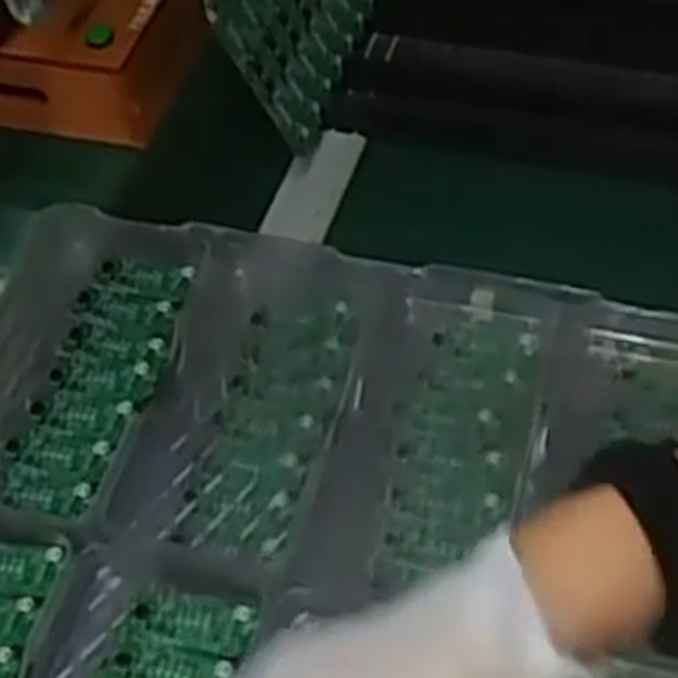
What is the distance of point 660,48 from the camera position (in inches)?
31.43

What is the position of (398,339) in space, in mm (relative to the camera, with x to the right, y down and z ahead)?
(32, 0, 632)

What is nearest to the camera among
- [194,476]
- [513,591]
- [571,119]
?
[513,591]

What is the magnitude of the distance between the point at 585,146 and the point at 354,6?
18.8cm

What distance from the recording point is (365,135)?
78.5 centimetres

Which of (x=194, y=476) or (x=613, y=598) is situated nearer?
(x=613, y=598)

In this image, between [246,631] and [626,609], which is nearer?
[626,609]

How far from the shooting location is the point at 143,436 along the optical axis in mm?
601

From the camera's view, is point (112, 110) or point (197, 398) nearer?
point (197, 398)

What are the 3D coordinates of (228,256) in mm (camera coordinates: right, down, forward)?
(-60, -45, 653)

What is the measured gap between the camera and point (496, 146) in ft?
2.538

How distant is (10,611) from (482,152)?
16.11 inches

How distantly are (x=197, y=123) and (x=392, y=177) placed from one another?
294 mm

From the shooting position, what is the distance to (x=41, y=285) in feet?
2.165

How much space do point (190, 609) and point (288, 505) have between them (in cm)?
6.9

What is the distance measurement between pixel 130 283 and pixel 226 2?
174mm

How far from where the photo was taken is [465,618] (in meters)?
0.338

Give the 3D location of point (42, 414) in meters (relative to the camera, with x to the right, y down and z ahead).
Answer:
(-0.149, 0.038, 0.614)

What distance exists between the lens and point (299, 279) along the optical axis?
643mm

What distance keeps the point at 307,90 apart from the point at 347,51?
0.182ft

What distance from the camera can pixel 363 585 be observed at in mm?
544

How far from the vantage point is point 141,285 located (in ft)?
2.153

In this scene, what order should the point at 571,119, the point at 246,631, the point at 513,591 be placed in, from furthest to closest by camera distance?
the point at 571,119 → the point at 246,631 → the point at 513,591
